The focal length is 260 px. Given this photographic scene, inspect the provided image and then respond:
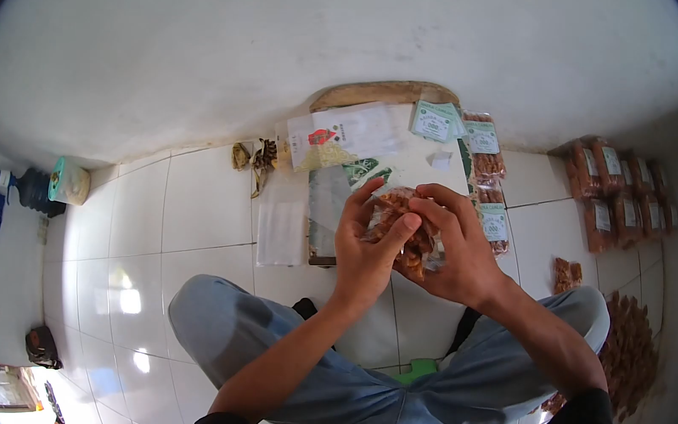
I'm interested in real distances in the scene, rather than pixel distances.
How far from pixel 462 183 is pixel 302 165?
37.5cm

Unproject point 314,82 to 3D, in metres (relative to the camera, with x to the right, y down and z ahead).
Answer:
(-0.060, -0.319, 0.586)

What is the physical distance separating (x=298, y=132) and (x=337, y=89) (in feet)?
0.474

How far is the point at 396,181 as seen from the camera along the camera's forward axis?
0.577 metres

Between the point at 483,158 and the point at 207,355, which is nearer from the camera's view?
the point at 207,355

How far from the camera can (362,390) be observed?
375 mm

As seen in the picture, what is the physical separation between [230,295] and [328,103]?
510 mm

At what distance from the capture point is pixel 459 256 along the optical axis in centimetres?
22.8

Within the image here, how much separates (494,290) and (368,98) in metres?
0.536

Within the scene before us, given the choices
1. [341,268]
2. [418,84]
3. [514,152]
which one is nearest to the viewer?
[341,268]

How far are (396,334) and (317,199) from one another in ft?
1.369

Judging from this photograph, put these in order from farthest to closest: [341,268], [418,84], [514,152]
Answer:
[514,152] > [418,84] > [341,268]

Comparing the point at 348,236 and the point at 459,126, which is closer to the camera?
the point at 348,236

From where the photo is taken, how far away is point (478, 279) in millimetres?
237

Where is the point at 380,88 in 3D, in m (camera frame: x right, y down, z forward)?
(0.099, -0.302, 0.578)

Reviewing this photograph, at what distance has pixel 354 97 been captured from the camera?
0.610 m

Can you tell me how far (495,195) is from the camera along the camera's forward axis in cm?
61.8

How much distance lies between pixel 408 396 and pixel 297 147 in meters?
0.585

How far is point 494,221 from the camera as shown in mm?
585

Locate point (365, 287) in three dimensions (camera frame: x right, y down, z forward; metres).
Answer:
(0.027, 0.077, 0.258)

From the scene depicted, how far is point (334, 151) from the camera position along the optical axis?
0.596 metres

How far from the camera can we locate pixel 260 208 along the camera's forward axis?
0.781 metres
